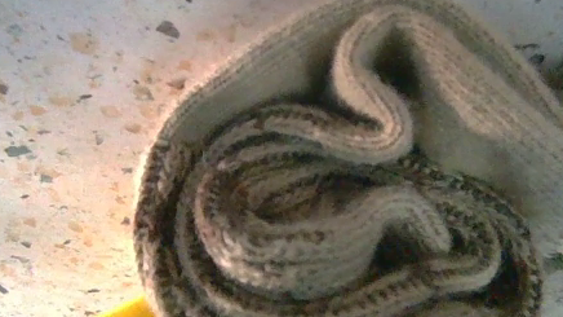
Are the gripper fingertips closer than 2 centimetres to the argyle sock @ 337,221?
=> no
